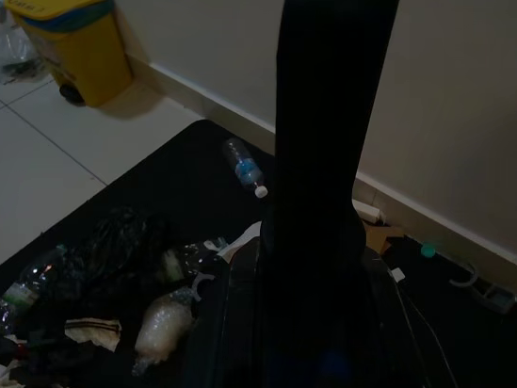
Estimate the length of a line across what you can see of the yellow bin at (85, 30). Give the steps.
Actual size ≈ 23.7 cm
Edge pixels: (43, 57), (112, 13)
Apparent size = √((112 − 43)² + (57 − 13)²) = 82 px
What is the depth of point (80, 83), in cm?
108.1
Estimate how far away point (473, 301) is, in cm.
75.7
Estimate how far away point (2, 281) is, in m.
0.792
